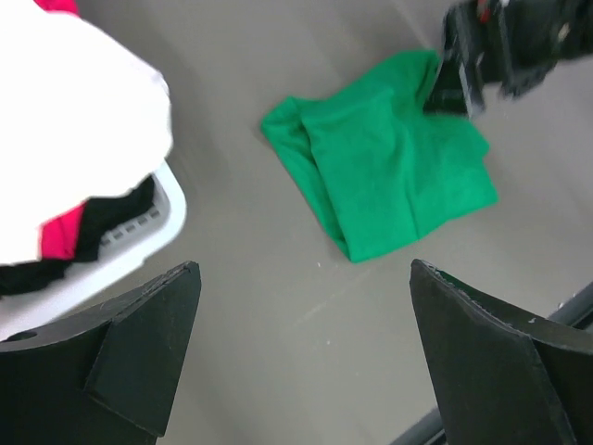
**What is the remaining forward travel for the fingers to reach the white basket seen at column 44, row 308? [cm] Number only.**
5.7

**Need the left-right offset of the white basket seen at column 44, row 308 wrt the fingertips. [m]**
left 0.220

